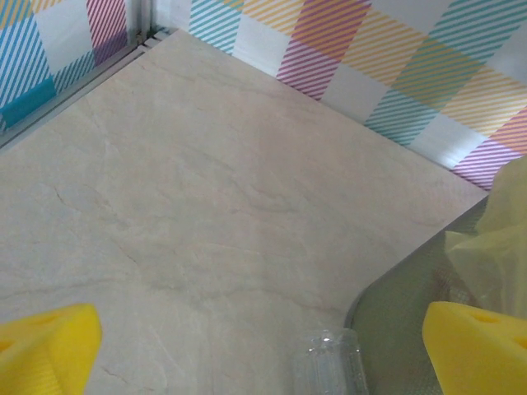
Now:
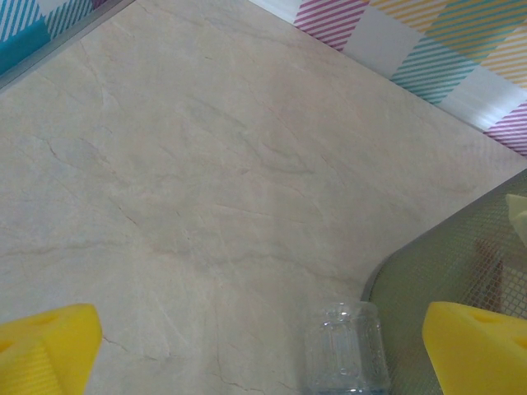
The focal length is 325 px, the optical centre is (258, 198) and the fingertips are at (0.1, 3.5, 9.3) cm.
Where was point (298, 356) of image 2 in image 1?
[287, 382]
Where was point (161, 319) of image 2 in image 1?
[159, 352]
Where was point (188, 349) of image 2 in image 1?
[184, 379]
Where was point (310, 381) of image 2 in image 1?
out of view
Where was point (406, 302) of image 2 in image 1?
[381, 327]
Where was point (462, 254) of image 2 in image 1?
[423, 282]
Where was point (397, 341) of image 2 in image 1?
[375, 364]
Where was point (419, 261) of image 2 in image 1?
[391, 289]
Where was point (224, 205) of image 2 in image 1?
[216, 243]
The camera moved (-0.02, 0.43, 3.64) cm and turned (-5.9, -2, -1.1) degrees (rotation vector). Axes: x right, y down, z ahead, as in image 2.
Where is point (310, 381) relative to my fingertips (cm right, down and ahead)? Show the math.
In image 1: out of view, so can't triangulate
Depth ≈ 27.8 cm
Right of the camera ≈ 4.5 cm
Down from the camera ≈ 15.9 cm
Offset = (right, down, depth) - fingertips = (4.5, 15.9, 27.8) - (0.1, 3.5, 9.3) = (4.4, 12.4, 18.5) cm
Between the fingers? no
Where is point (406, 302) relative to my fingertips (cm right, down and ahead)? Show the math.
In image 1: (381, 327)
Lens distortion: small
Without the rotation = (381, 327) rotated by (5.9, 2, 1.1) degrees = (387, 293)
Disparity in x = 387 - 406 = -19 px
Pixels from centre = 387 - 258 = 129 px
Depth = (focal length · move right - pixels from centre · move ahead) / disparity = (325 · (-0.02) - 129 · 3.64) / (-19) = (-6.5 - 469.56) / (-19) = -476.06 / (-19) = 25.1 cm
Right of the camera = (x - centre x) · depth / focal length = (406 - 258) · 25.1 / 325 = 11.4 cm
Down from the camera = (y - centre y) · depth / focal length = (302 - 198) · 25.1 / 325 = 8.0 cm
Offset = (right, down, depth) - fingertips = (11.4, 8.0, 25.1) - (0.1, 3.5, 9.3) = (11.3, 4.5, 15.8) cm
Between the fingers? no
